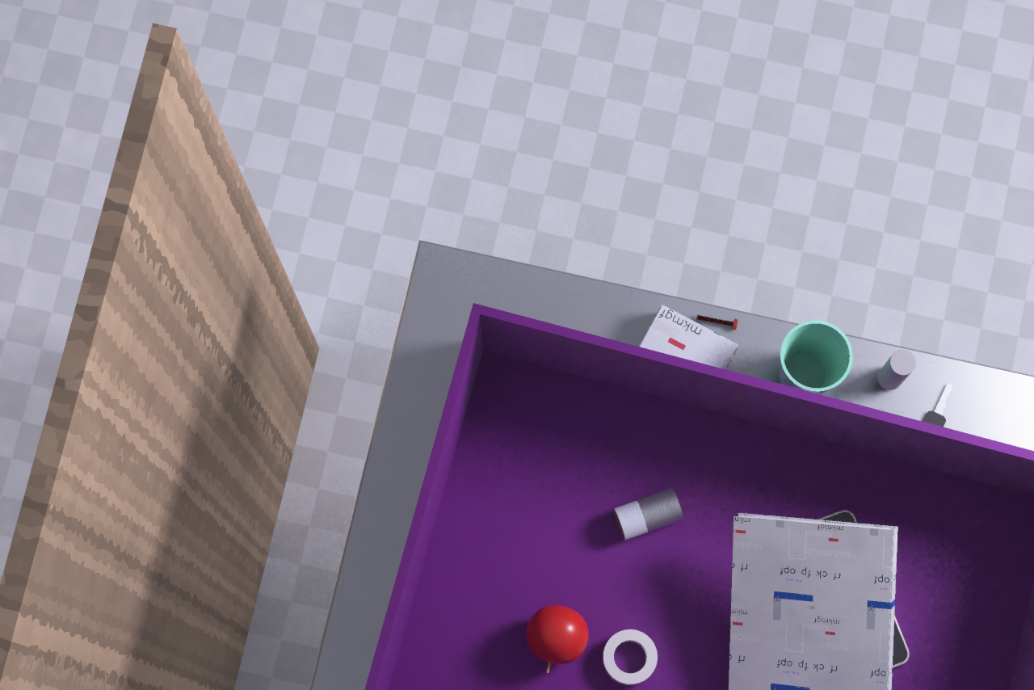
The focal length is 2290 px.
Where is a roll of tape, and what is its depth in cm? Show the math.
Position in the image: (643, 643)
Edge pixels: (603, 657), (657, 657)
Span in pixels = 657 - 603 = 54 px
Real span ≈ 5.2 cm
Depth = focal length * real span / span in pixels = 2290 * 5.2 / 54 = 220.5 cm
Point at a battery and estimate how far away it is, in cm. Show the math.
Position in the image: (649, 514)
Edge pixels: (618, 524), (679, 503)
Span in pixels = sqrt((679 - 618)^2 + (524 - 503)^2) = 65 px
Real span ≈ 6.3 cm
Depth = focal length * real span / span in pixels = 2290 * 6.3 / 65 = 222.0 cm
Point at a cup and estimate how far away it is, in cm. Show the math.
Position in the image: (815, 357)
Edge pixels: (781, 347), (851, 365)
Span in pixels = sqrt((851 - 781)^2 + (365 - 347)^2) = 72 px
Real span ≈ 7.1 cm
Depth = focal length * real span / span in pixels = 2290 * 7.1 / 72 = 225.8 cm
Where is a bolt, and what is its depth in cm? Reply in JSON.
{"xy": [719, 321], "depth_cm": 229.0}
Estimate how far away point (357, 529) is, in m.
2.258
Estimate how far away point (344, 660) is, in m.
2.232
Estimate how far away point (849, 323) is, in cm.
311.7
